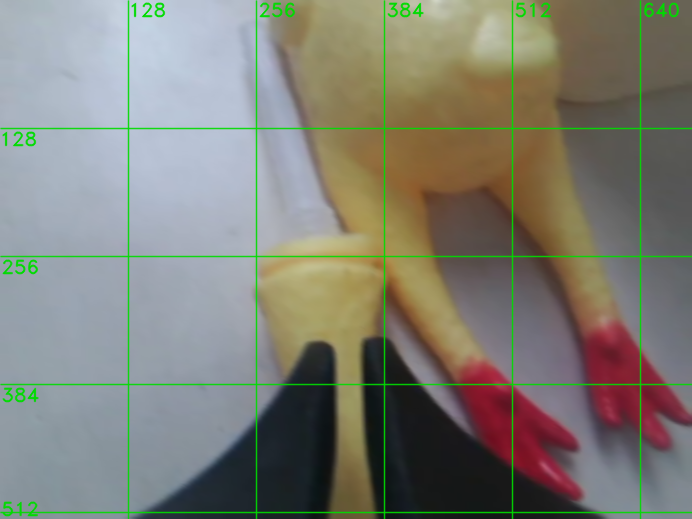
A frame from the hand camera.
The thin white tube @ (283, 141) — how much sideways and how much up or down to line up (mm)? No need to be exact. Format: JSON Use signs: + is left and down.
{"left_mm": 23, "down_mm": -37}

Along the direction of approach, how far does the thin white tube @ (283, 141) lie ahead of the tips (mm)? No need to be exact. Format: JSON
{"estimate_mm": 101}

